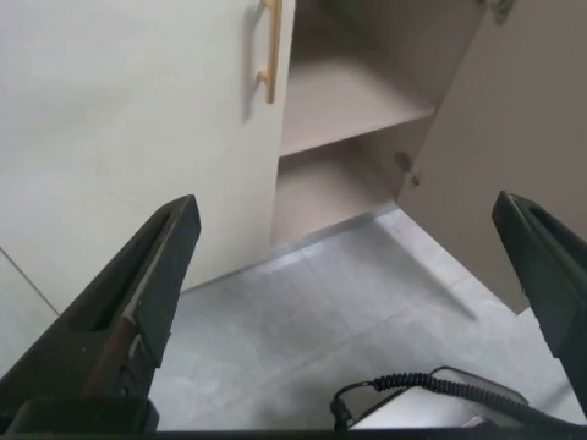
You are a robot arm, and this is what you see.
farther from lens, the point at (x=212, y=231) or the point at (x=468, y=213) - The point at (x=468, y=213).
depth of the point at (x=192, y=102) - 48.4cm.
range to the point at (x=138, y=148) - 49.6cm.
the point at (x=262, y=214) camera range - 74.3cm.
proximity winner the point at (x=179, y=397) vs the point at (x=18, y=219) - The point at (x=18, y=219).
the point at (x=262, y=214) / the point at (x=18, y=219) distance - 37.0cm.
